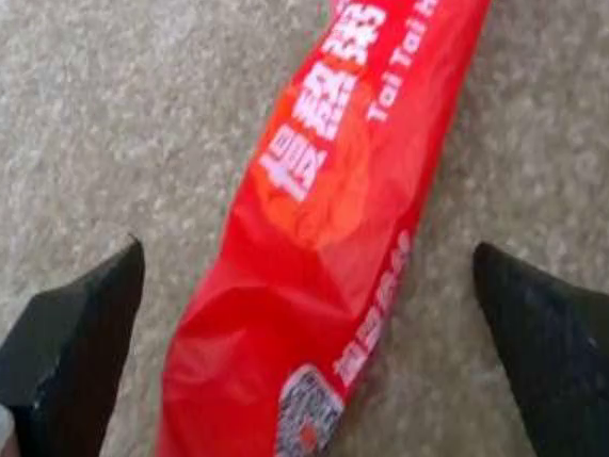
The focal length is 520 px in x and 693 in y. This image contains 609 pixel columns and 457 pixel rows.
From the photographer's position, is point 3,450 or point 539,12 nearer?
point 3,450

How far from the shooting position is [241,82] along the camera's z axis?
0.22m

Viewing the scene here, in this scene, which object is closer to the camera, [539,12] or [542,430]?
[542,430]

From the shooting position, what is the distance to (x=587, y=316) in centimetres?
10.2

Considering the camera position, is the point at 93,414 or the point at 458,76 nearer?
the point at 93,414

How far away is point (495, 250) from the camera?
0.429 ft

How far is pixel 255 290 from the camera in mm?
119

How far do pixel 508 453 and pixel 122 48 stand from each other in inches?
9.47

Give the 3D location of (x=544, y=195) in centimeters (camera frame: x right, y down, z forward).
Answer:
(6.3, -0.6, 14.1)

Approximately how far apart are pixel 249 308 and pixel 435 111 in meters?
0.06

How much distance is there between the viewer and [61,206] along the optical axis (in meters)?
0.23

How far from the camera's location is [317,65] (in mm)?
143

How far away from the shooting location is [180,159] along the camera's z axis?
21.3cm

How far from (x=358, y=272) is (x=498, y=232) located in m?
0.04

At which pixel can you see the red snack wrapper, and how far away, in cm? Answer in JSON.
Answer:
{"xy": [351, 202], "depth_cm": 12.7}

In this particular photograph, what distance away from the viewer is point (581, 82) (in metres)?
0.15

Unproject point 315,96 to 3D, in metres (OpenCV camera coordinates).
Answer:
(0.002, -0.026, 0.139)

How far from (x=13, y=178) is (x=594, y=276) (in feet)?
0.84
